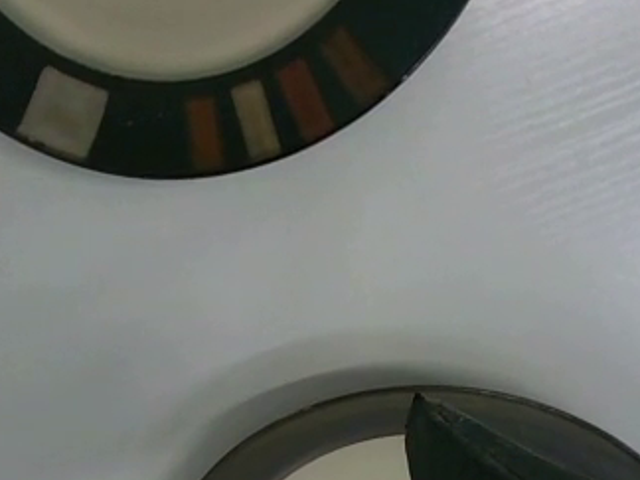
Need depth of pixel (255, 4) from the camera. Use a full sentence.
Measured from the camera, pixel (255, 4) is 27.5 centimeters away.
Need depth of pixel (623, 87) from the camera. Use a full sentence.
Measured from the camera, pixel (623, 87) is 28.4 centimeters away.
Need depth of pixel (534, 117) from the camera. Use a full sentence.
Measured from the camera, pixel (534, 117) is 28.7 centimeters away.
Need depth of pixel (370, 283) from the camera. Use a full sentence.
Measured from the camera, pixel (370, 283) is 30.2 centimeters away.
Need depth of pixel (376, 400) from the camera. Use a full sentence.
Measured from the camera, pixel (376, 400) is 29.2 centimeters away.
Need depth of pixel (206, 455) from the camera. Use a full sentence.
Measured from the camera, pixel (206, 455) is 32.2 centimeters away.
